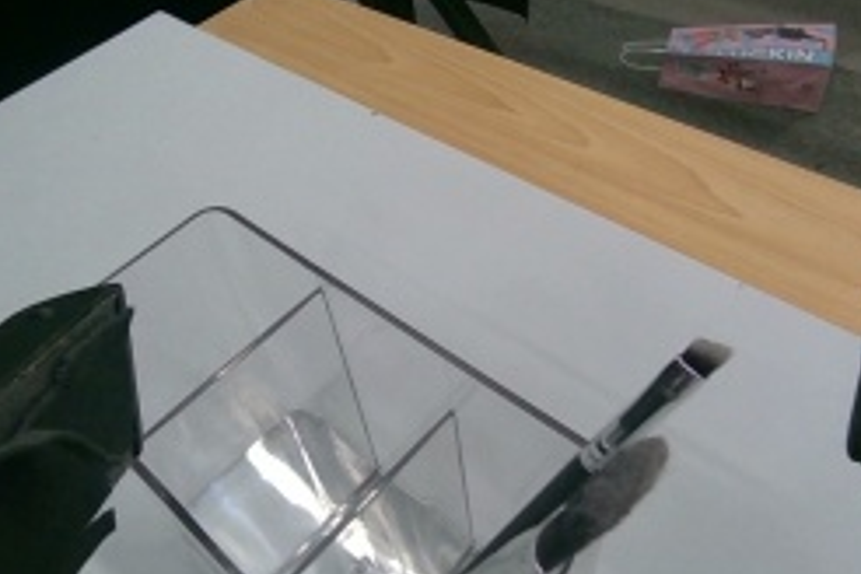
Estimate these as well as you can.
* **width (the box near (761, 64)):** 0.13 meters.
